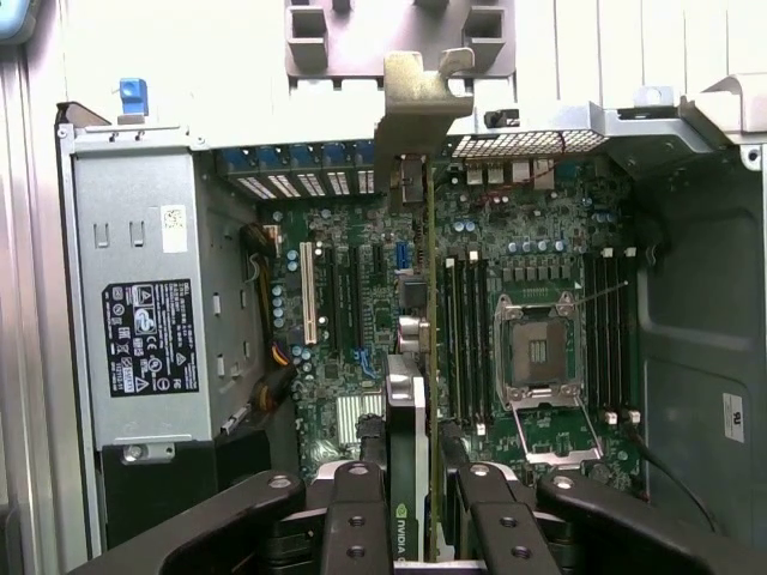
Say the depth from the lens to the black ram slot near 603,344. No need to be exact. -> The black ram slot near 603,344 appears at a camera distance of 417 mm.
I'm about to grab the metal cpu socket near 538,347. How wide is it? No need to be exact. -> The span of the metal cpu socket near 538,347 from edge to edge is 47 mm.
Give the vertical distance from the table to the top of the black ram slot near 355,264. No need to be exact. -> Measured up from the table, the highest point of the black ram slot near 355,264 is at 22 mm.
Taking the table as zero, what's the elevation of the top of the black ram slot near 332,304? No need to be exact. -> The top of the black ram slot near 332,304 is 22 mm above the table.
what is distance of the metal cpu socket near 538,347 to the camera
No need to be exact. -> The metal cpu socket near 538,347 lies at roughly 416 mm from the camera.
